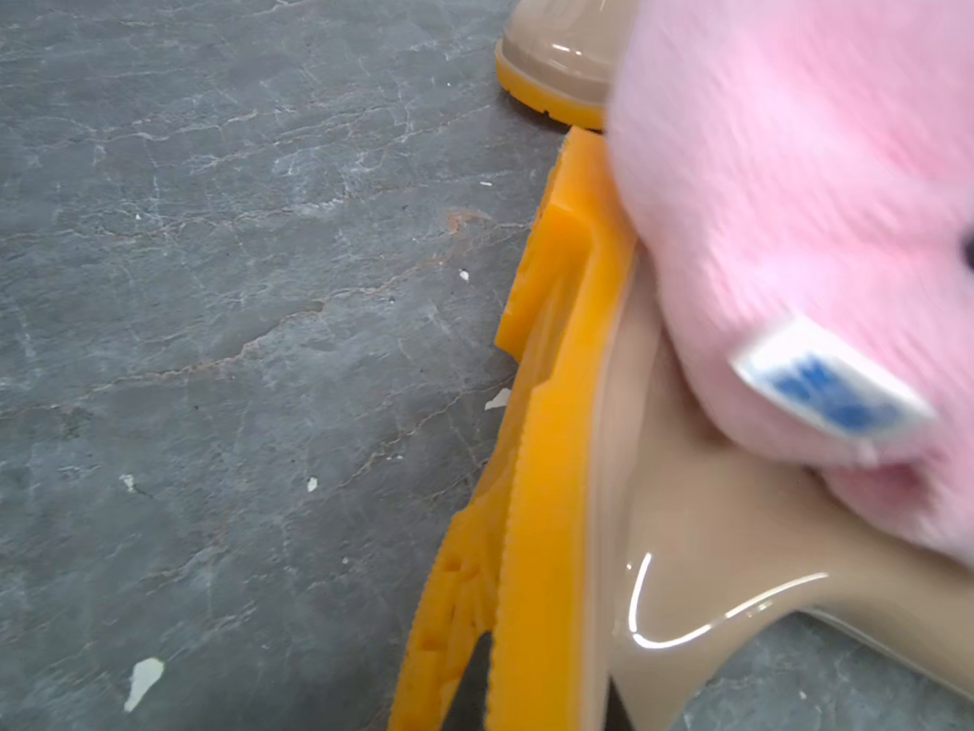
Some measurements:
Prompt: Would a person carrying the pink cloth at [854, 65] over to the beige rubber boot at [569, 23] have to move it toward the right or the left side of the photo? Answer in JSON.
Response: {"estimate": "left"}

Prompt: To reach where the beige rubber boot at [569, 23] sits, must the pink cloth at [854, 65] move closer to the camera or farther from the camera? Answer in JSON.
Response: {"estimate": "farther"}

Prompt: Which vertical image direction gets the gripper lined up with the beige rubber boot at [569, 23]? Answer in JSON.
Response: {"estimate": "up"}

